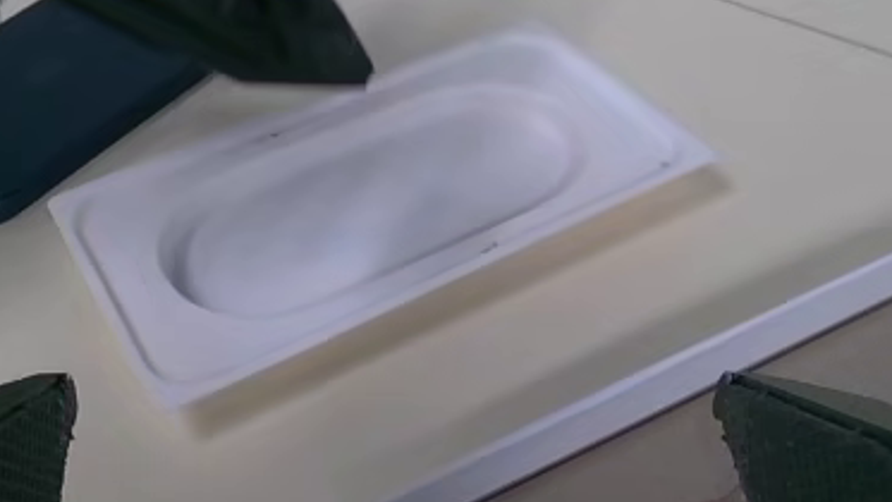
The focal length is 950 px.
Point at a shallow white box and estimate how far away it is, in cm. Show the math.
Position in the image: (245, 247)
Endpoints: (106, 308), (608, 76)
Span in pixels = sqrt((608 - 106)^2 + (308 - 76)^2) = 553 px
True span ≈ 16.0 cm
Depth = focal length * true span / span in pixels = 950 * 16.0 / 553 = 27.5 cm
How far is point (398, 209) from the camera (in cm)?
25.6
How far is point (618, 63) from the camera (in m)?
0.282
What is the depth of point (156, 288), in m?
0.250
